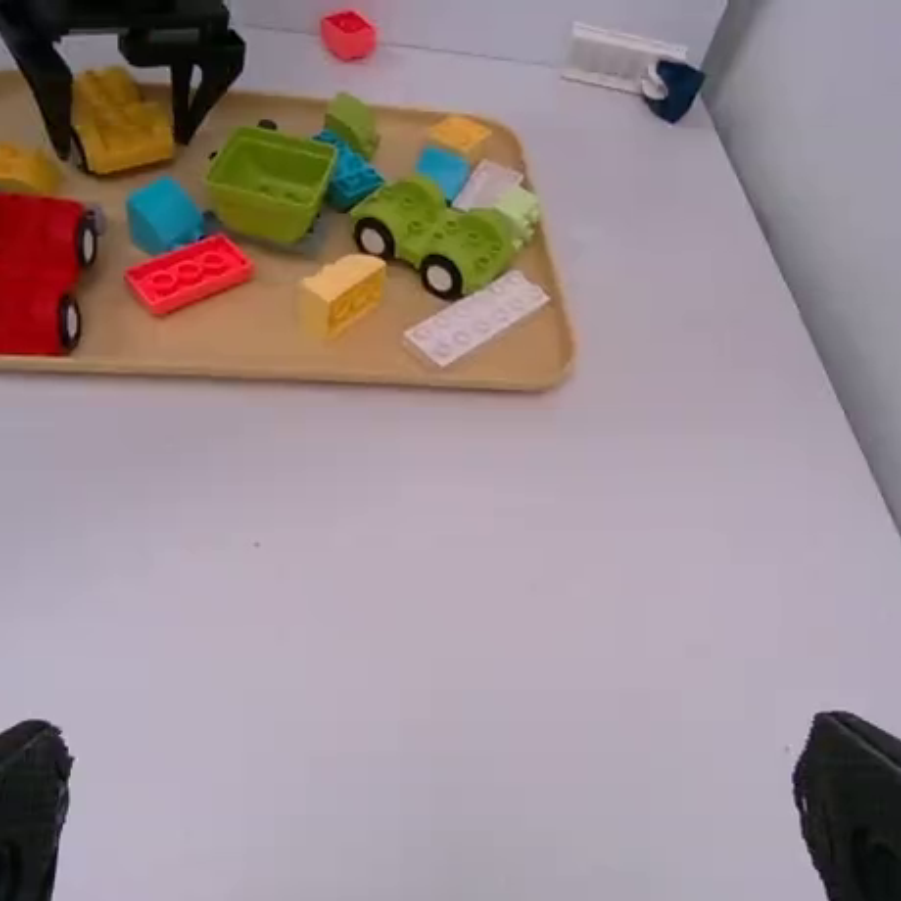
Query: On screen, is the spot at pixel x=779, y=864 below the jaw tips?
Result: Yes.
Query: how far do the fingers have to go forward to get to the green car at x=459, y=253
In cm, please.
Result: About 39.7cm along the axis.
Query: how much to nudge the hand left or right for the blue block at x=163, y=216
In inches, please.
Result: For the blue block at x=163, y=216: 6.1in left.
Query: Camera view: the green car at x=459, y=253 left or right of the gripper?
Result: The green car at x=459, y=253? right.
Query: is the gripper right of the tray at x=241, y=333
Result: yes
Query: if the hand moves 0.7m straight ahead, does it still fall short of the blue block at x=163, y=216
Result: no
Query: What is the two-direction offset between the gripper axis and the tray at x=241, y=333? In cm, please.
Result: You'd move 10.8cm left and 4.1cm down.
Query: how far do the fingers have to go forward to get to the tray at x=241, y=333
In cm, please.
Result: 34.8cm from the fingertips.
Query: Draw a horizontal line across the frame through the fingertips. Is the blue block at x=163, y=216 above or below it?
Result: In the frame, the blue block at x=163, y=216 is above the fingertips.
